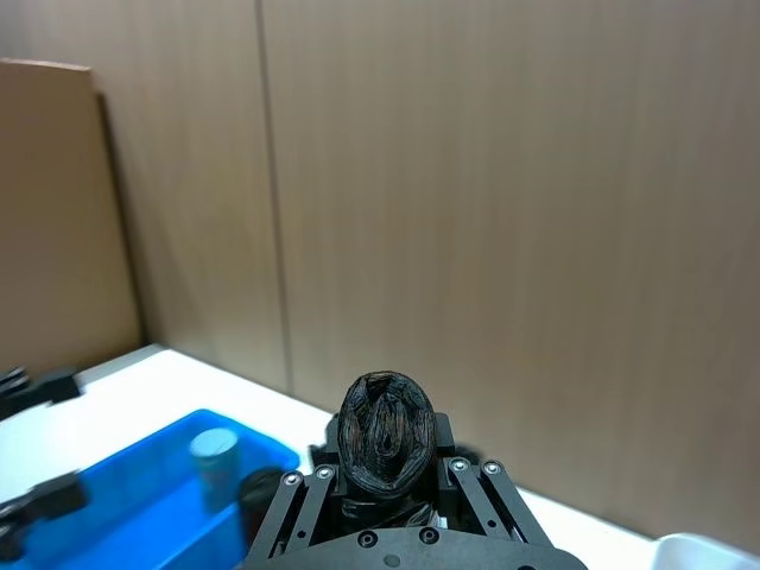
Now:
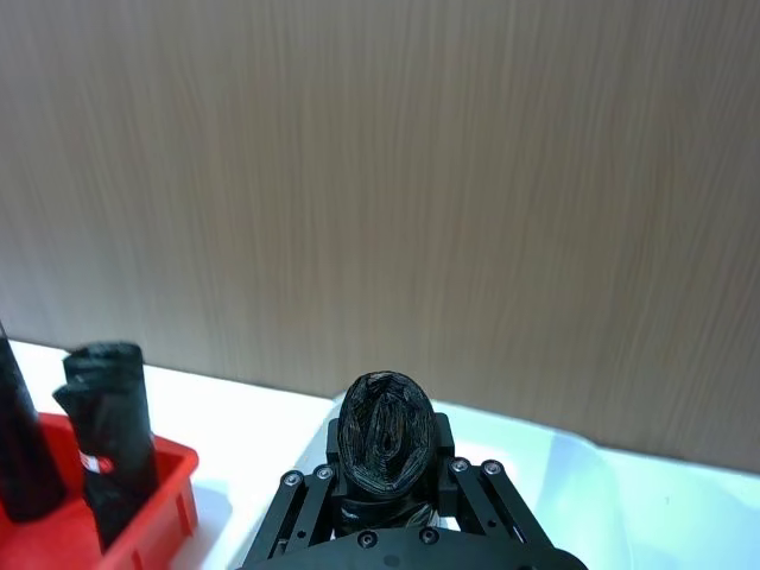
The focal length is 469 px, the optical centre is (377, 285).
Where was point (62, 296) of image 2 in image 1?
[348, 373]
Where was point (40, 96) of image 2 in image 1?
[377, 219]
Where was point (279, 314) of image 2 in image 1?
[555, 424]
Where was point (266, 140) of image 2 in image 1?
[577, 269]
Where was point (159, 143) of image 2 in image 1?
[471, 262]
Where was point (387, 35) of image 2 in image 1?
[730, 188]
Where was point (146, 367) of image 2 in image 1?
hidden
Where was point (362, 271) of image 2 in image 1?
[659, 399]
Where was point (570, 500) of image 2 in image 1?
out of view
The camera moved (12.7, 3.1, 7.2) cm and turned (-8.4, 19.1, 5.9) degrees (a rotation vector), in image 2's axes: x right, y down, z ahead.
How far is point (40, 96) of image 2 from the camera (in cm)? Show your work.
In image 1: (377, 219)
Lens distortion: small
Without the rotation = (377, 219) rotated by (8.4, -19.1, -5.9) degrees = (200, 149)
Shift in x = 200 - 40 = 160 px
Pixels from centre = 200 - 377 = -177 px
Depth = (focal length · move right - pixels from centre · move ahead) / shift = (469 · 12.7 - (-177) · 7.2) / 160 = (5956.3 - (-1274.4)) / 160 = 7230.7 / 160 = 45.2 cm
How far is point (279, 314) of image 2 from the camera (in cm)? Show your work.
In image 1: (555, 424)
Lens distortion: small
Without the rotation = (555, 424) rotated by (8.4, -19.1, -5.9) degrees = (397, 335)
Shift in x = 397 - 279 = 118 px
Pixels from centre = 397 - 377 = 20 px
Depth = (focal length · move right - pixels from centre · move ahead) / shift = (469 · 12.7 - 20 · 7.2) / 118 = (5956.3 - 144) / 118 = 5812.3 / 118 = 49.3 cm
